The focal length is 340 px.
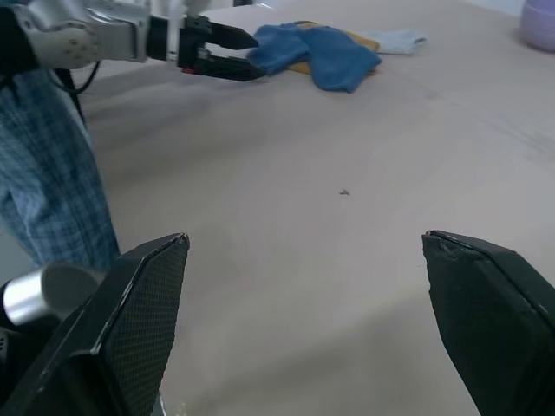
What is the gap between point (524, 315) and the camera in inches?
2.38

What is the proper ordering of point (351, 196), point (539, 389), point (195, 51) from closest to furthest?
point (539, 389), point (351, 196), point (195, 51)

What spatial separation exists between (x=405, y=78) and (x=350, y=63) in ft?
0.230

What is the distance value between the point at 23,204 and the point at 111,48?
500 mm

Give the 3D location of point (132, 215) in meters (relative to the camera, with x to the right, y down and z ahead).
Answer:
(-0.112, 0.006, 0.271)

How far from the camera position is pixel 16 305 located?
31.8cm

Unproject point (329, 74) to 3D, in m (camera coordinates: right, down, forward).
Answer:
(0.069, -0.163, 0.418)

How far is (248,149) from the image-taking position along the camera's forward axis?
32.4 centimetres

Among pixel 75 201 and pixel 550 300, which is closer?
pixel 550 300

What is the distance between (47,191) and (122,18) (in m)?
0.482

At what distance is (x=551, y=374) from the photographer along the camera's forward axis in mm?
56

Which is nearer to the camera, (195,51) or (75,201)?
(195,51)

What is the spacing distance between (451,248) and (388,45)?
480 mm

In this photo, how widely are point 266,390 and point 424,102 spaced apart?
1.116ft

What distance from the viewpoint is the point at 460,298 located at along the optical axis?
7.9cm

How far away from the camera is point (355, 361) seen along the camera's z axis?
16.5 centimetres

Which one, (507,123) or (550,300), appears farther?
(507,123)

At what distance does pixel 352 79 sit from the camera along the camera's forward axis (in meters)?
0.408

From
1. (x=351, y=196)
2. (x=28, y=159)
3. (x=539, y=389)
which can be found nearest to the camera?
(x=539, y=389)

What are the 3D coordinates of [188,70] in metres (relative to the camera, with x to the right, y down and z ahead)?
(-0.096, -0.157, 0.388)

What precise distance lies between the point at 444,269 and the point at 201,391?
0.137m

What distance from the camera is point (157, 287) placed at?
0.077 metres

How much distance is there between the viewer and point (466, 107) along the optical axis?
0.364 m
